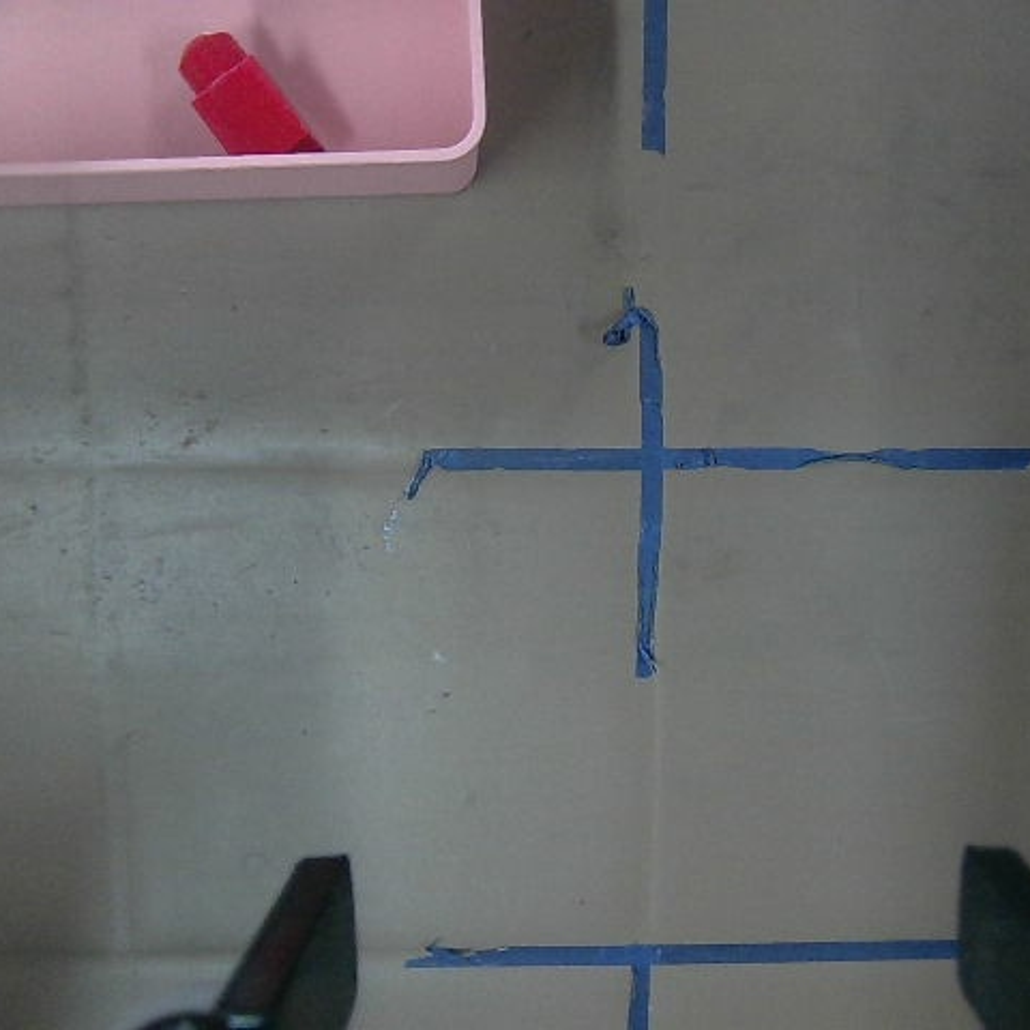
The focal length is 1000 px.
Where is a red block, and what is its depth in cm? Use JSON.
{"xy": [241, 101], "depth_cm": 39.7}
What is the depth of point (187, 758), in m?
0.464
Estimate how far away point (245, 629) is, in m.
0.457
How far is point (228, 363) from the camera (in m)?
0.442
